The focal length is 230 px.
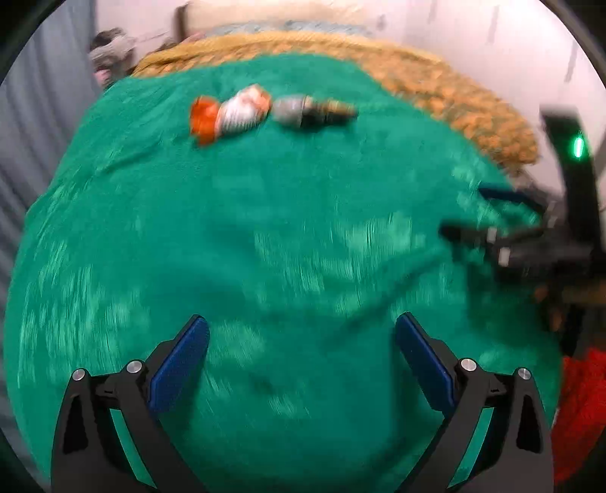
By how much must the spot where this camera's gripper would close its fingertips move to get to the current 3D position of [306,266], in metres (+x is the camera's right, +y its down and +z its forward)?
(0.002, -0.028, 0.005)

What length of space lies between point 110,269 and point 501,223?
349 mm

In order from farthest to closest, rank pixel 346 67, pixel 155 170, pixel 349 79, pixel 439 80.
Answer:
pixel 439 80, pixel 346 67, pixel 349 79, pixel 155 170

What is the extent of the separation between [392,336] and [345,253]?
0.06m

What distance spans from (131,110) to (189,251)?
0.40 meters

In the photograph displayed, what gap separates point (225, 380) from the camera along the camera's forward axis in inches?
3.86

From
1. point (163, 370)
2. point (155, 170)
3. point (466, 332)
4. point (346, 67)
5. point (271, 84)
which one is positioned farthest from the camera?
point (346, 67)

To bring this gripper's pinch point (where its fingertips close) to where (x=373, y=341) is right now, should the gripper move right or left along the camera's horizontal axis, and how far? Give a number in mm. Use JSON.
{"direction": "right", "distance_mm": 37}

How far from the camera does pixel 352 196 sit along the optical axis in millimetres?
173

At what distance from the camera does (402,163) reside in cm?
20.8

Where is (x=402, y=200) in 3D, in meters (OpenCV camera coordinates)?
(0.081, -0.044, 0.175)

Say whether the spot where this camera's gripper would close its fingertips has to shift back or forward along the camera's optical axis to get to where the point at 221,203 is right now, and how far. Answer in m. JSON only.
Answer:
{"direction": "forward", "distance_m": 0.032}

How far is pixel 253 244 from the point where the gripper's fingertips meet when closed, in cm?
5.3

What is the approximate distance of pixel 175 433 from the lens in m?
0.08

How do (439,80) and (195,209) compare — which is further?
(439,80)

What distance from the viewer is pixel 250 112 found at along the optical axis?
8.26 inches

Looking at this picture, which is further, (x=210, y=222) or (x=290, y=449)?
(x=210, y=222)

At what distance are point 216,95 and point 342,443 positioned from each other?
43.7 cm

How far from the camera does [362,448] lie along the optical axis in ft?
0.26

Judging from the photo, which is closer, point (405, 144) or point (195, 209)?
point (195, 209)

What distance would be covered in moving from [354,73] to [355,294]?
0.52 meters

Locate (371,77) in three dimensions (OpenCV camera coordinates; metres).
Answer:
(0.155, -0.398, 0.397)

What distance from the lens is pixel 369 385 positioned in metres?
0.10

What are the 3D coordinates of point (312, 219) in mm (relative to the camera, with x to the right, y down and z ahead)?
(7, -23, 157)

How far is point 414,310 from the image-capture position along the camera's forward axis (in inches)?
4.80

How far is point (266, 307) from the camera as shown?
0.396 ft
